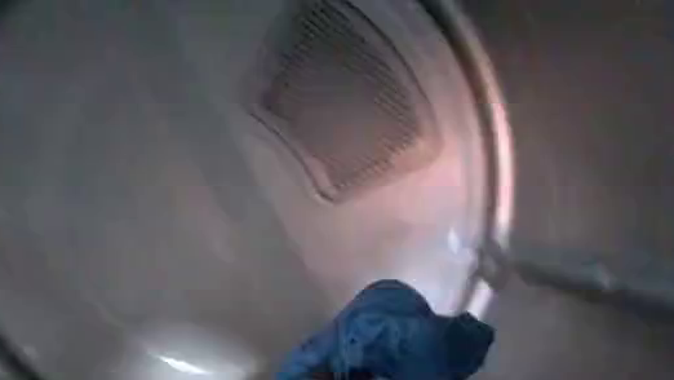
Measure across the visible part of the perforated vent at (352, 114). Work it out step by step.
True size: about 21.6 cm
Endpoints: (280, 25), (400, 174)
Size in pixels = sqrt((400 - 280)^2 + (174 - 25)^2) = 191 px
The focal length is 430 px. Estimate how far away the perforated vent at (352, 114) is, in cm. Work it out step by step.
Depth = focal length * true size / size in pixels = 430 * 21.6 / 191 = 48.6 cm
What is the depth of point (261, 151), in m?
0.496
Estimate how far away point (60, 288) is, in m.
0.478
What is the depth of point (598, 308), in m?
0.395
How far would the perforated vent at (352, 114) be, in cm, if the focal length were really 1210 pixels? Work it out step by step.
Depth = focal length * true size / size in pixels = 1210 * 21.6 / 191 = 136.8 cm
